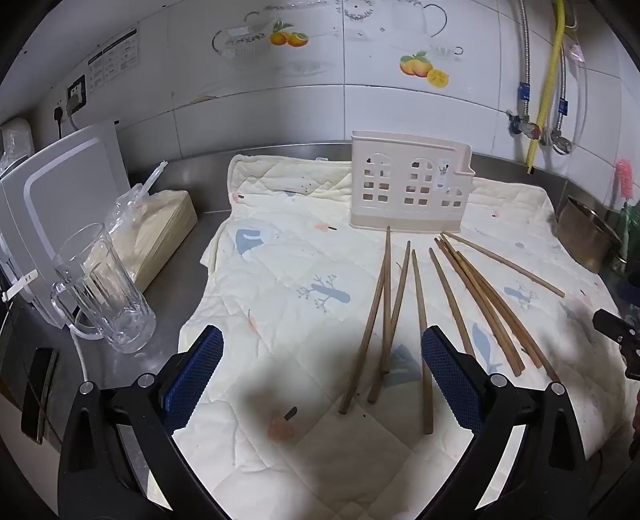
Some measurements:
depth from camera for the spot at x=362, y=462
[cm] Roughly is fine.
13 cm
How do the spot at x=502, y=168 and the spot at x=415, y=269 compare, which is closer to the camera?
the spot at x=415, y=269
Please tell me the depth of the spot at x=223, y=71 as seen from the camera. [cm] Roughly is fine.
32 cm
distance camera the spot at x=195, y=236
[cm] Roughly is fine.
40 cm
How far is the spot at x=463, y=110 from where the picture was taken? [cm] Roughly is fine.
36 cm
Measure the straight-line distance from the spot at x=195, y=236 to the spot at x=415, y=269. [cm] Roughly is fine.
36 cm
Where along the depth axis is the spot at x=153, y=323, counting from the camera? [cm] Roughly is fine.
24 cm
